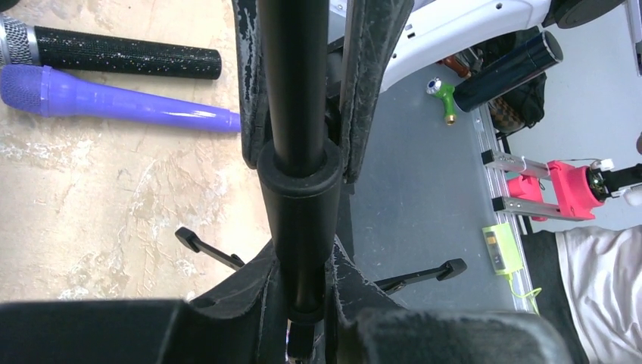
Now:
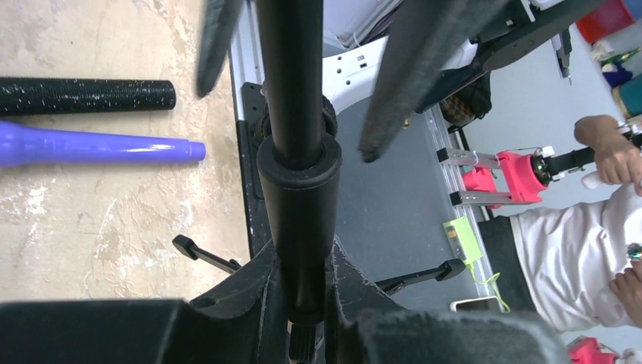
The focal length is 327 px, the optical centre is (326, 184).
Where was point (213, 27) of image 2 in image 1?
moved
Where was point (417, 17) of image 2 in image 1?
moved
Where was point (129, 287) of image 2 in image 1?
[158, 247]
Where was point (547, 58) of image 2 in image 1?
[612, 70]
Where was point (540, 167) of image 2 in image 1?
[596, 181]
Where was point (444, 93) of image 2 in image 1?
[494, 92]
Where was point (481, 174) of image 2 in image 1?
[527, 183]
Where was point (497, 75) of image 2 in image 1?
[551, 85]
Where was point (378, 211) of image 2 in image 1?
[414, 206]
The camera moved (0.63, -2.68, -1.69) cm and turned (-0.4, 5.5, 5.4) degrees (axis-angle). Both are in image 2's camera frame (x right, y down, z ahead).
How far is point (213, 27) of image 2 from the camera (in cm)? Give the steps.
In image 1: it moved, so can't triangulate
Depth by eye ≈ 9.1 cm
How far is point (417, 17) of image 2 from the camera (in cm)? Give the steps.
In image 1: it moved, so can't triangulate
Depth by eye ≈ 10.6 cm
